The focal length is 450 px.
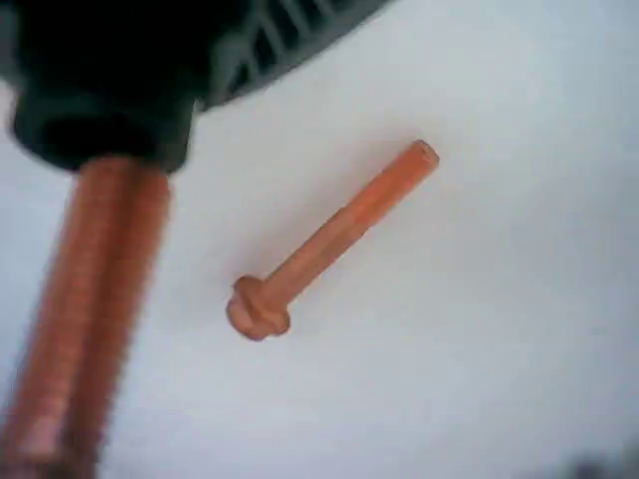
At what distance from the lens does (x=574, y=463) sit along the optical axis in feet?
0.645

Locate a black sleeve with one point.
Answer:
[100,110]

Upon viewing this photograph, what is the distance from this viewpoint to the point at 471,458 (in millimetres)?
201

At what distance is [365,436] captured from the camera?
207mm

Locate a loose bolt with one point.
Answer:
[329,239]

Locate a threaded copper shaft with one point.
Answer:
[80, 319]
